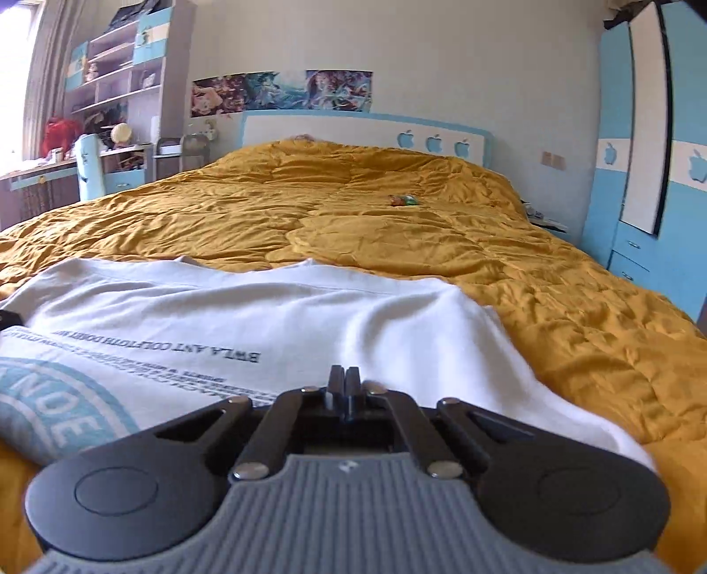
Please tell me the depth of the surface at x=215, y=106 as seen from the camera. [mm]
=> 1861 millimetres
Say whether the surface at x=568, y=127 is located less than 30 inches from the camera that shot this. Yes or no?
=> no
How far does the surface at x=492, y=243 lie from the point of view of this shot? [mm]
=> 655 millimetres
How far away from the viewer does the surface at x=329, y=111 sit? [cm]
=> 182.2 centimetres
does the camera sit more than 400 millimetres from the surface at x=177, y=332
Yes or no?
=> no
